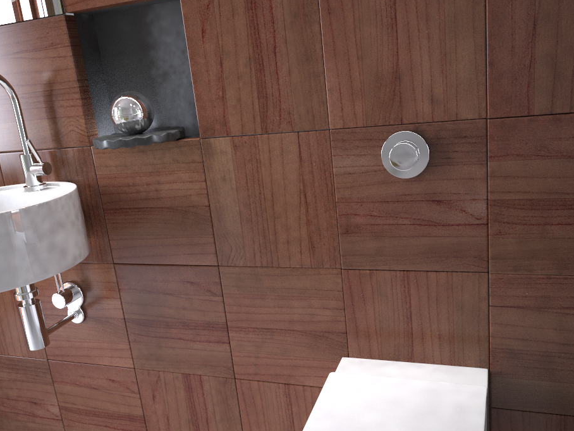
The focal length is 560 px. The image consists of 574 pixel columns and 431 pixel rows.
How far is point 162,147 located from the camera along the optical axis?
53.3 inches

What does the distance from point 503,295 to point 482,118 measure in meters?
0.37

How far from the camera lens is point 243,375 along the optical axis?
1.46 metres

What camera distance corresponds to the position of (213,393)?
151cm

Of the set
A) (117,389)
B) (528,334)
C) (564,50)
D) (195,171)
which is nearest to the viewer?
(564,50)

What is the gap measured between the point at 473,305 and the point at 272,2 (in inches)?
30.1

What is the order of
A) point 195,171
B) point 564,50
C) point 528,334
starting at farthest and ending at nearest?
point 195,171 → point 528,334 → point 564,50

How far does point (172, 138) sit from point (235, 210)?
22cm

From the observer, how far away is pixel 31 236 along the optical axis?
1.20 meters

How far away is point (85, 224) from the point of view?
1459 millimetres

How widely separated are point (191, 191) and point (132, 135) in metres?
0.19

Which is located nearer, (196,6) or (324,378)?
(196,6)

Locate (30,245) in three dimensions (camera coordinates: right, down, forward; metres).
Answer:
(-0.55, 0.06, 1.20)

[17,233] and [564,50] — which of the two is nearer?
[564,50]

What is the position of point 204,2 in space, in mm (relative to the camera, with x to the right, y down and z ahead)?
(-179, -461, 1221)

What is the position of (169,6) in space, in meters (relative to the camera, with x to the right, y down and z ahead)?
(-0.29, -0.51, 1.38)

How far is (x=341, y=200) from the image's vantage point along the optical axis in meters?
1.23

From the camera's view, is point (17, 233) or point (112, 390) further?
point (112, 390)

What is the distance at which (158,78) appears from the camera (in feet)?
4.72

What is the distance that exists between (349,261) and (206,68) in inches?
21.2

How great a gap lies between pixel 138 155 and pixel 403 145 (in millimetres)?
651

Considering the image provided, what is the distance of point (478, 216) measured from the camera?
3.76 ft

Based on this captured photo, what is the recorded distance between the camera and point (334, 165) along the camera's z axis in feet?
4.00
